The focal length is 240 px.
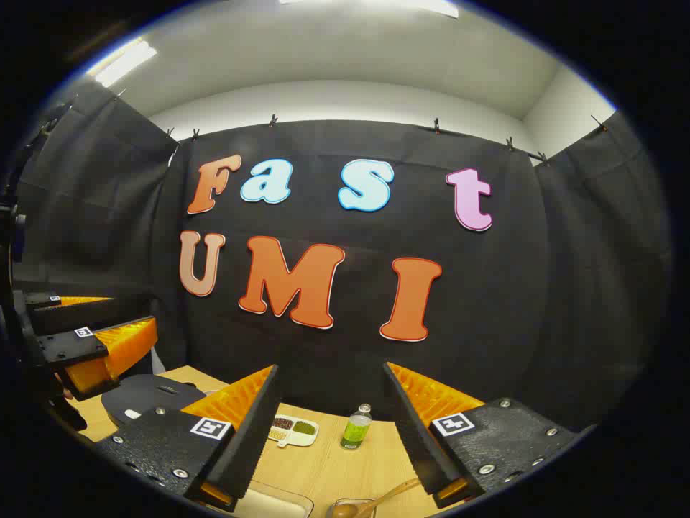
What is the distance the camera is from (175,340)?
0.777m

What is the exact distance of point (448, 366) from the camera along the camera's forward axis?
2.077 ft

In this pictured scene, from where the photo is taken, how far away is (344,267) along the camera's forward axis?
29.23 inches

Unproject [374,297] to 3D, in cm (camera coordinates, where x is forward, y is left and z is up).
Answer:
(71.3, -9.5, -13.7)

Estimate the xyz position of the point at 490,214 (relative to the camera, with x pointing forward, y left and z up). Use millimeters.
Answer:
(724, -549, 189)

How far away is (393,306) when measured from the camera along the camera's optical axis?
2.298ft

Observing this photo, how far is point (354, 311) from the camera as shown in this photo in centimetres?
71.2

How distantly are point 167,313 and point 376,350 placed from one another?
91.6 cm

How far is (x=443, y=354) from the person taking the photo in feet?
2.119

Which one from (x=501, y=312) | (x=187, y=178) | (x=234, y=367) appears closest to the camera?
(x=501, y=312)

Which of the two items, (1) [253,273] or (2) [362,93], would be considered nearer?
(1) [253,273]

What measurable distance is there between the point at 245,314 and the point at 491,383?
37.72 inches

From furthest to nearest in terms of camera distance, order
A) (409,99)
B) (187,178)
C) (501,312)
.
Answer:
(409,99) > (187,178) > (501,312)

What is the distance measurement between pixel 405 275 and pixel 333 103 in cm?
142.3

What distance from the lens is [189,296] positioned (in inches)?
31.83

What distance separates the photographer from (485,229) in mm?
722

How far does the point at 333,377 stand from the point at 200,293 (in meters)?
0.643

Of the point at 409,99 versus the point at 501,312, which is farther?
the point at 409,99

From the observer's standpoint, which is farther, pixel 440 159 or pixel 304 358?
pixel 440 159

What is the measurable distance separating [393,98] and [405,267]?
1638 mm

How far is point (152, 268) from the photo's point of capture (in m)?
0.802

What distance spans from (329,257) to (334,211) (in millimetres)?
184

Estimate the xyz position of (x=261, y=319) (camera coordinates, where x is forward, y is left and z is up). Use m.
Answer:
(0.748, 0.290, -0.240)
